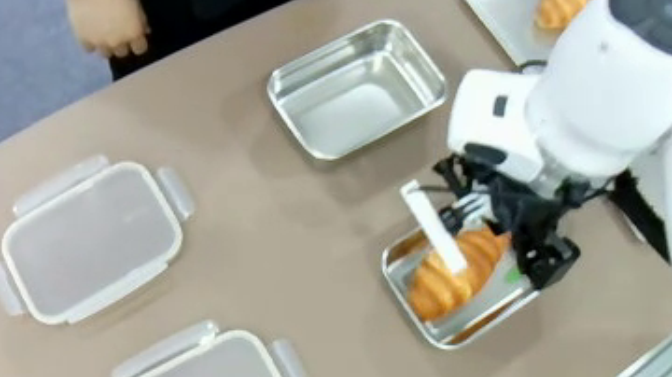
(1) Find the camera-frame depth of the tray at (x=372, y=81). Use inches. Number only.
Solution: 31.2
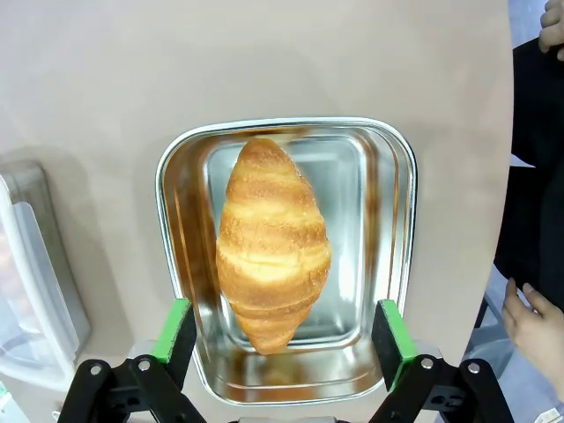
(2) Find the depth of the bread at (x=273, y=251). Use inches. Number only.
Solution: 6.5
